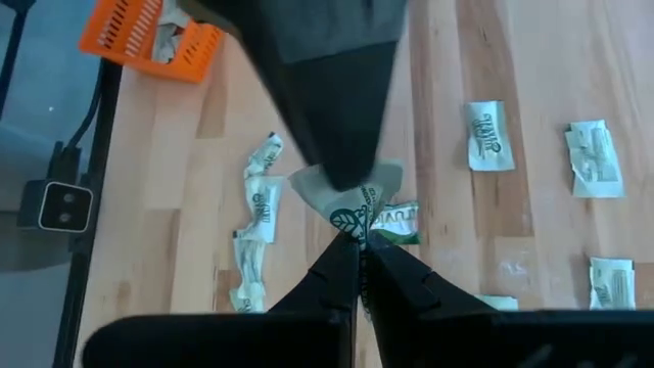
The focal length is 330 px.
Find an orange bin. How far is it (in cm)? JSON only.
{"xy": [121, 27], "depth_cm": 33.8}
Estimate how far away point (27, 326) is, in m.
0.322
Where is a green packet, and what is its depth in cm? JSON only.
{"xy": [395, 223], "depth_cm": 27.1}
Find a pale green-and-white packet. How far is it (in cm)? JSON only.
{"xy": [594, 156], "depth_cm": 25.5}
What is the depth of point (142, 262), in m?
0.311
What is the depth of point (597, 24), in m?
0.281
